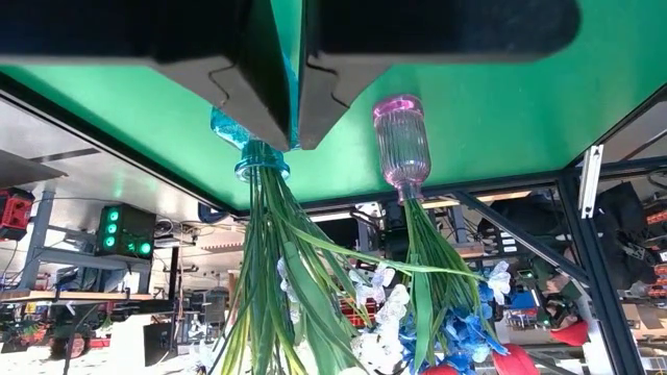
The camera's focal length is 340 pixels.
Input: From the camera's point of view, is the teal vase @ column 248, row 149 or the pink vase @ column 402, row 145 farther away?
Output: the pink vase
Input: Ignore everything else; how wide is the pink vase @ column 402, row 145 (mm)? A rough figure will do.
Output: 56mm
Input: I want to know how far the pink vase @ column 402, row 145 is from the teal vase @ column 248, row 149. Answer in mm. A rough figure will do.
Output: 180mm
